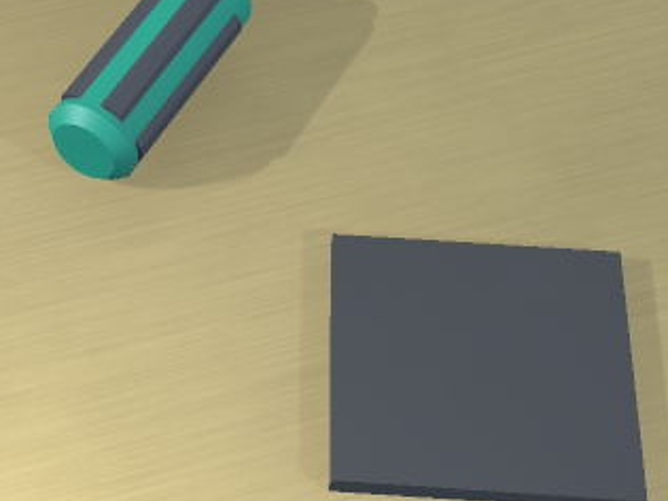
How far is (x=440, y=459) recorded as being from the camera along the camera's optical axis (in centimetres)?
39.3

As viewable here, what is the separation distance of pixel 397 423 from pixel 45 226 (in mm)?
90

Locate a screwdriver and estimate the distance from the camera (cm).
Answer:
(162, 52), 42.9 cm

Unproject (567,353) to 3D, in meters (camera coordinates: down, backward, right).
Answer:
(0.021, -0.412, 0.048)

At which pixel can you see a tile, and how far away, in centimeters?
[482, 374], 40.7 centimeters

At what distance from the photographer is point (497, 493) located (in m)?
0.391

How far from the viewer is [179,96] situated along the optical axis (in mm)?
431

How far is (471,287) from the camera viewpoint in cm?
42.0

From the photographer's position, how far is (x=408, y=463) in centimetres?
39.2

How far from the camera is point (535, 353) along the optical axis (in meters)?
0.411

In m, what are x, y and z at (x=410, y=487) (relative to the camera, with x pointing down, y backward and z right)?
(0.046, -0.389, 0.015)

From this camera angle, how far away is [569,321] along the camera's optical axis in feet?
1.369

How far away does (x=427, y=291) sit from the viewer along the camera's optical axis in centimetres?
41.9
